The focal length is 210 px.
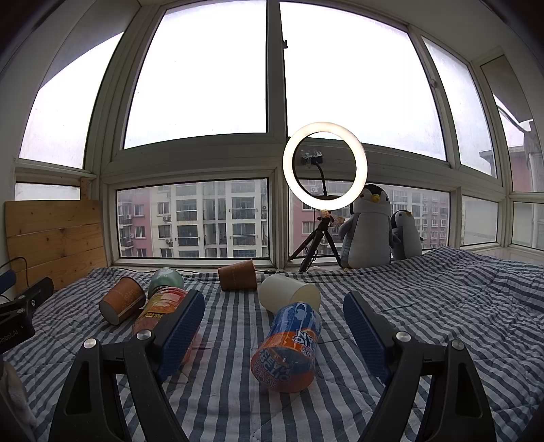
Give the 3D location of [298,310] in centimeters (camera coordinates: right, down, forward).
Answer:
(3.2, 9.6, 25.7)

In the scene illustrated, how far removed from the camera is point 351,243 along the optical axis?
0.671 meters

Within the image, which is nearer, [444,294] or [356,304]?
[356,304]

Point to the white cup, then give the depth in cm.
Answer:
(288, 293), 31.9 cm

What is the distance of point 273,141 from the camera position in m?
0.660

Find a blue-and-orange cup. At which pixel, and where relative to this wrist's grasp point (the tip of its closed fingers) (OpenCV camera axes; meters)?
[288,347], offset (0.014, 0.067, 0.047)

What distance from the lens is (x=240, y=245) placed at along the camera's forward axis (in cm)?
76.2

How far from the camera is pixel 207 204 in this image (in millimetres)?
731

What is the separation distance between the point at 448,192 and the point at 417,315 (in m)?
0.866

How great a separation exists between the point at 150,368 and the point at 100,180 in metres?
0.908

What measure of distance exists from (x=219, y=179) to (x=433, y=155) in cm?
100.7

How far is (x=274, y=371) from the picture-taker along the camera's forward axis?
0.567 feet

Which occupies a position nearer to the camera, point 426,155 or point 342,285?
point 342,285

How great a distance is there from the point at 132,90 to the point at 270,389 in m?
1.079

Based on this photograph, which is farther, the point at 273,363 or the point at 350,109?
the point at 350,109

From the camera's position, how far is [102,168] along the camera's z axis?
610mm

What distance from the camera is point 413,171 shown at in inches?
27.88

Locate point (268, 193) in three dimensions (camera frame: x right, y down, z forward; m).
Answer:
(-0.016, -0.146, 0.723)

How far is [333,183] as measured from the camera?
686 millimetres

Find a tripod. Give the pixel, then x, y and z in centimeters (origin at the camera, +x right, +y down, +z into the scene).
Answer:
(322, 224), at (15.1, -3.5, 62.6)
